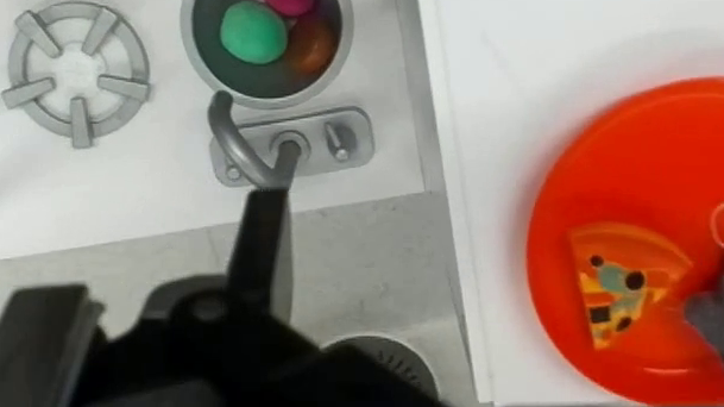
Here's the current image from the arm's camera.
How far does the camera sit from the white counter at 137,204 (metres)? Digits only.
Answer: 0.893
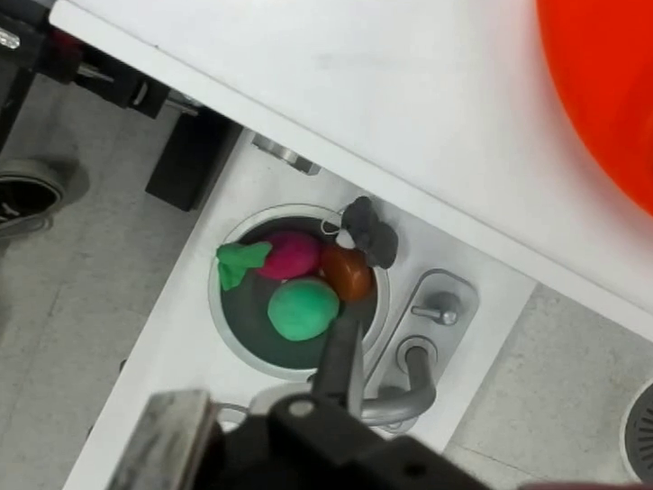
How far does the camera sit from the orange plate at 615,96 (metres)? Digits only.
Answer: 0.208
